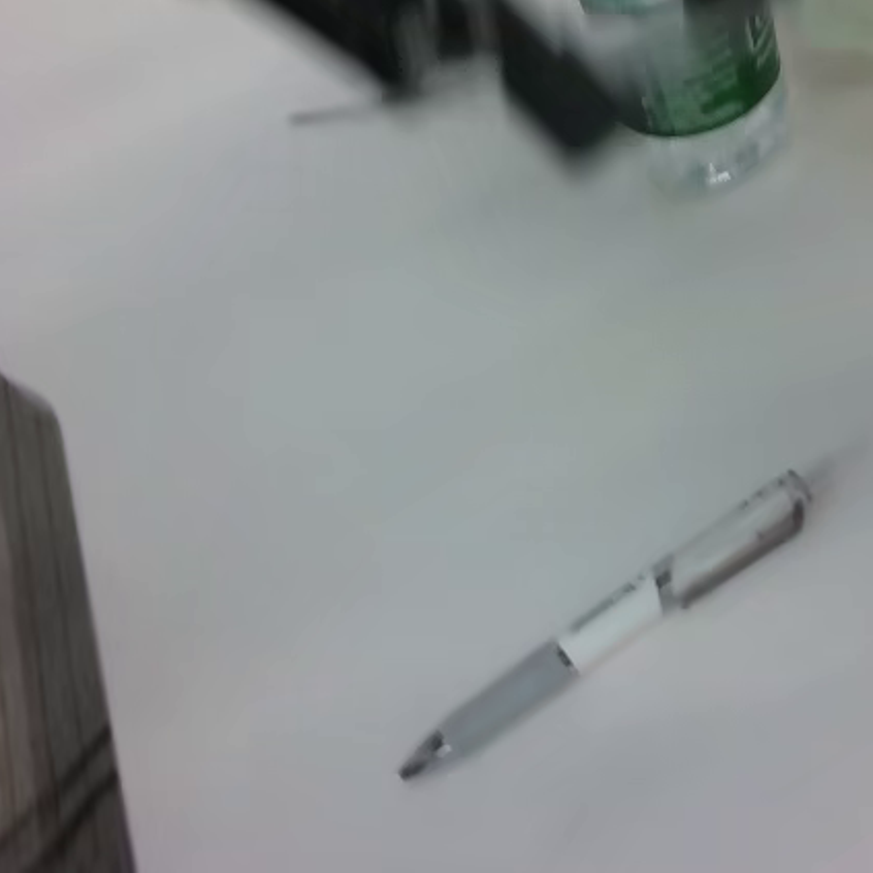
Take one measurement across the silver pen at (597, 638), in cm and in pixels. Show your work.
True size ≈ 14.0 cm
Endpoints: (401, 777), (810, 489)
Size in the image = sqrt((810 - 401)^2 + (777 - 489)^2) = 500 px
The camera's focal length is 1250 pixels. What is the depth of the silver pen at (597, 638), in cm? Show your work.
Depth = focal length * true size / size in the image = 1250 * 14.0 / 500 = 35.0 cm
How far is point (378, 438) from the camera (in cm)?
42.5
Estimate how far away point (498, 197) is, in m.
0.48
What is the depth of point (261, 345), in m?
0.47
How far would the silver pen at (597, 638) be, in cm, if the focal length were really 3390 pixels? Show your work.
Depth = focal length * true size / size in the image = 3390 * 14.0 / 500 = 94.9 cm
